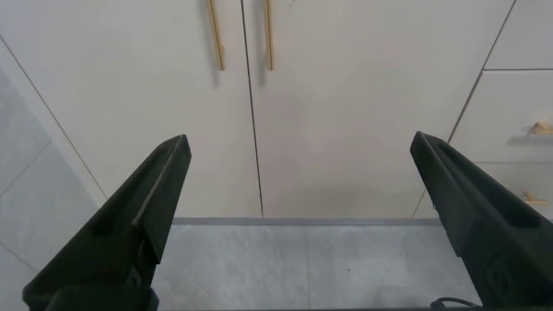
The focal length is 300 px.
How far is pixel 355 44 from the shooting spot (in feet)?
1.616

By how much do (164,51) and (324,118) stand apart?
1.033 ft

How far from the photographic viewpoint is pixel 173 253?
870 millimetres

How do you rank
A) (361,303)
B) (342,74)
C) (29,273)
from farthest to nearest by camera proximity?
(361,303) → (29,273) → (342,74)

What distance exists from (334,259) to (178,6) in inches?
28.20

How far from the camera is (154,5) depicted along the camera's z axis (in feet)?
1.501

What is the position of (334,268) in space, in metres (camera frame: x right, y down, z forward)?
(0.157, 0.311, 0.824)

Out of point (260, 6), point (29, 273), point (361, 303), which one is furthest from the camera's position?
point (361, 303)

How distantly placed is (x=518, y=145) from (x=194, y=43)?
68.8cm

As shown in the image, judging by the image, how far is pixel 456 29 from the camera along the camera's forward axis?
0.473 metres

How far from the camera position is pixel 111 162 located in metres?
0.695

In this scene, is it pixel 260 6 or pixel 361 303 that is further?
pixel 361 303

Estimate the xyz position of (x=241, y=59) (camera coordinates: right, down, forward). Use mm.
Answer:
(-62, -165, 514)

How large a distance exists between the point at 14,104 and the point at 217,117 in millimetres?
380

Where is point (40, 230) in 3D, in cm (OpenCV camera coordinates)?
(-49.9, 15.9, 62.9)

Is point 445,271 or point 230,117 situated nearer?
point 230,117

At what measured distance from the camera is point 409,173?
0.698 meters

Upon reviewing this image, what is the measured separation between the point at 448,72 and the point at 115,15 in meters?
0.563

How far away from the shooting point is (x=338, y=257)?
2.774 ft

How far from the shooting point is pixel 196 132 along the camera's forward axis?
62.6 cm

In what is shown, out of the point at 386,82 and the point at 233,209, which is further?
the point at 233,209

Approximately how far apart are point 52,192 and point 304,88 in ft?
1.943

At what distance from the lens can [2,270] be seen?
54.9cm
